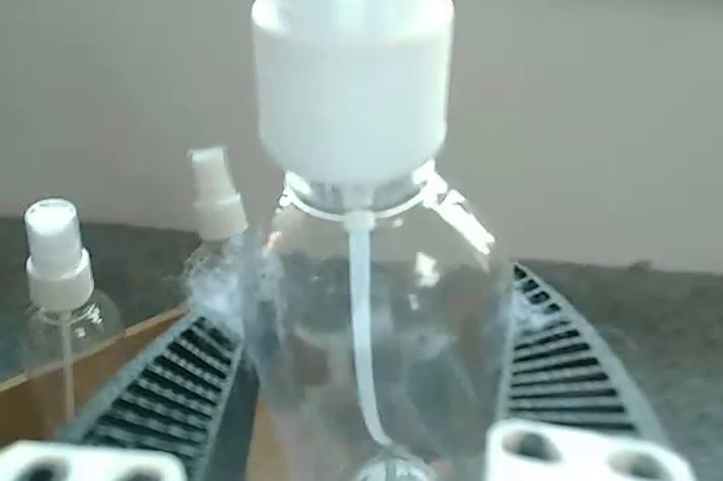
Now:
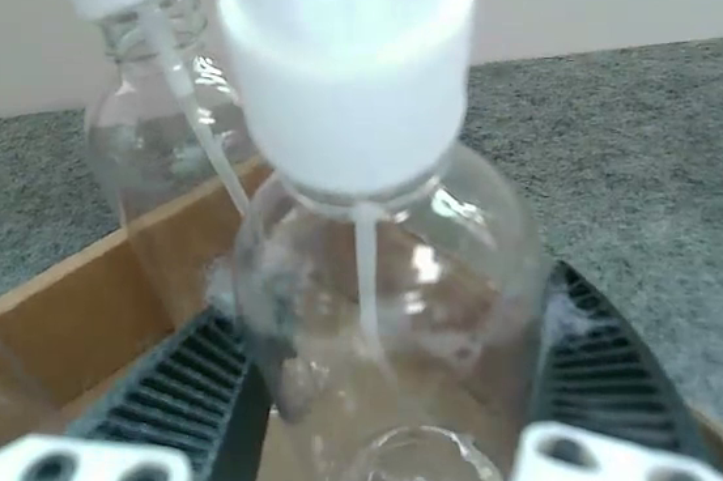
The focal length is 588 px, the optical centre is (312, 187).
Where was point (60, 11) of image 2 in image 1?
[127, 173]
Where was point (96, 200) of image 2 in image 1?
[133, 297]
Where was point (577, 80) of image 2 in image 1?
hidden
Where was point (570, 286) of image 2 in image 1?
on the gripper
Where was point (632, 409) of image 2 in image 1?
on the gripper
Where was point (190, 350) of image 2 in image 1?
on the gripper
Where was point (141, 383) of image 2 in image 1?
on the gripper
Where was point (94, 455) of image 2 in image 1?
on the gripper
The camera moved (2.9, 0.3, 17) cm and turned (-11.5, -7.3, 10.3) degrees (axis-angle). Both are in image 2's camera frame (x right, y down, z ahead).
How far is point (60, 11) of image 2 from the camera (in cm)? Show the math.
Same point in image 1: (127, 173)
Lens distortion: small
Corrected for the turn = (127, 173) rotated by (11.5, 7.3, -10.3) degrees = (194, 82)
Disparity in x = 194 − 60 = 134 px
Pixels from centre = 194 − 312 = -118 px
Depth = (focal length × move right − pixels from centre × move ahead) / disparity = (588 × 2.9 − (-118) × 17) / 134 = (1705.2 − (-2006)) / 134 = 3711.2 / 134 = 27.7 cm
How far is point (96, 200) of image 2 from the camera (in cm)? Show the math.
Same point in image 1: (133, 297)
Lens distortion: small
Corrected for the turn = (133, 297) rotated by (11.5, 7.3, -10.3) degrees = (226, 199)
Disparity in x = 226 − 96 = 130 px
Pixels from centre = 226 − 312 = -86 px
Depth = (focal length × move right − pixels from centre × move ahead) / disparity = (588 × 2.9 − (-86) × 17) / 130 = (1705.2 − (-1462)) / 130 = 3167.2 / 130 = 24.4 cm
